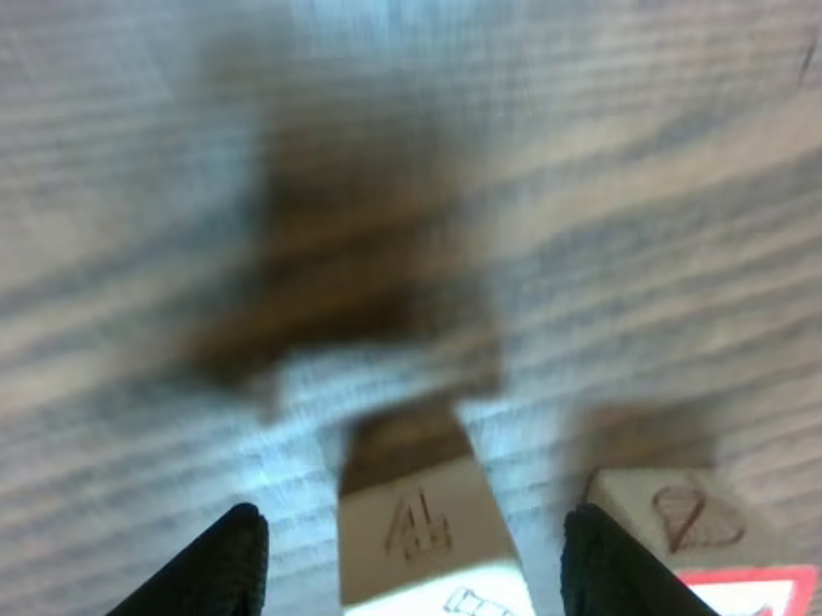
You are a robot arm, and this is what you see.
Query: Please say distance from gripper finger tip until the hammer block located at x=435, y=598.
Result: Around 0.011 m.
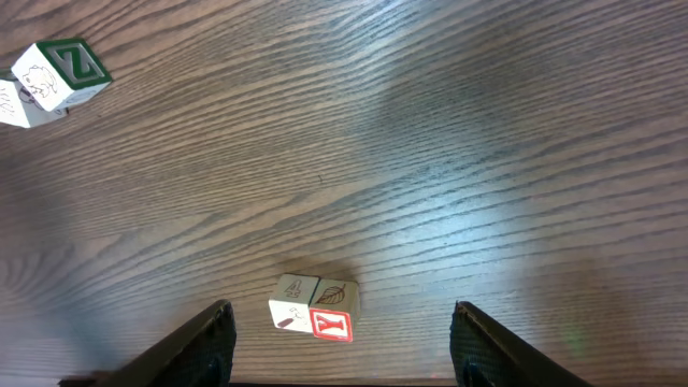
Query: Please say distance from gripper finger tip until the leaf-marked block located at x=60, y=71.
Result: Around 0.217 m.
